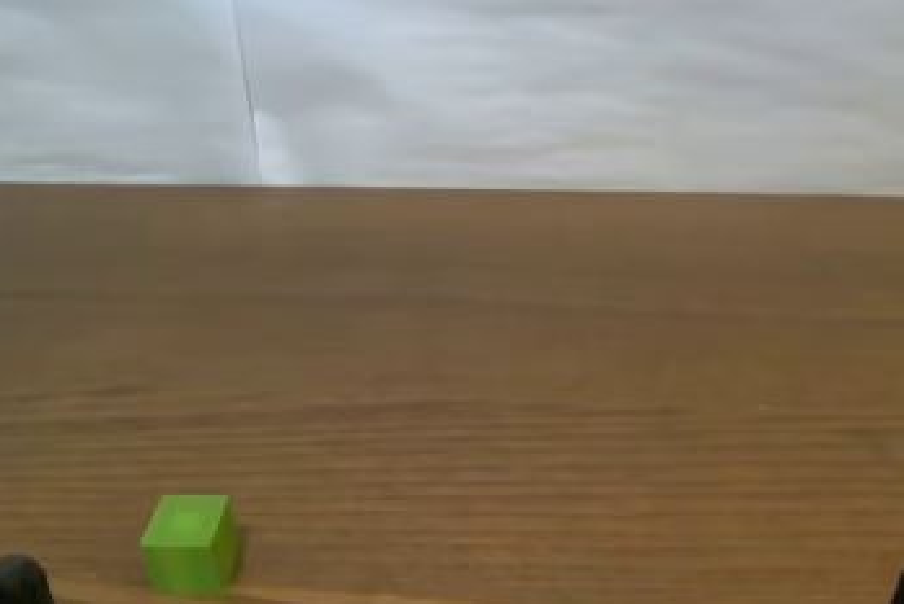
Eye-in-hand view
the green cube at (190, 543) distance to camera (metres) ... 0.31
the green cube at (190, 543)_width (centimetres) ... 3
